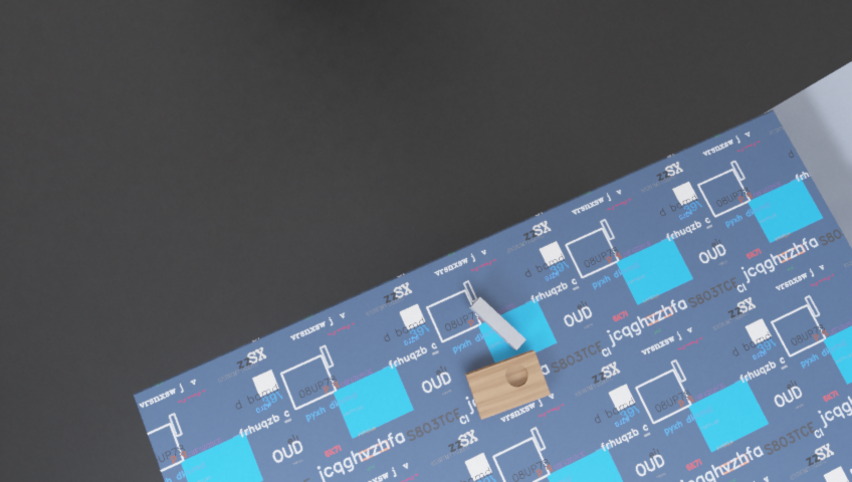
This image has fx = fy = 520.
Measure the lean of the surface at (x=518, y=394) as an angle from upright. Approx. 90°.
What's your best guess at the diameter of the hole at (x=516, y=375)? Approx. 24 mm.
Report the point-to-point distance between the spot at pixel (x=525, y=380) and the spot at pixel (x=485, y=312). Approx. 85 mm.
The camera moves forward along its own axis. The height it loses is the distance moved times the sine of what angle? Approx. 81°.
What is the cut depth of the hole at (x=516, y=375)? Approx. 5 mm.
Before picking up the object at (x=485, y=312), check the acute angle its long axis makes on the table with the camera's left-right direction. Approx. 43°.
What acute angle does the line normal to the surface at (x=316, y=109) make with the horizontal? Approx. 90°.
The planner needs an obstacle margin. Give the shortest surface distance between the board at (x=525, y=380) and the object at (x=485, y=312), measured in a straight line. Approx. 8 mm.
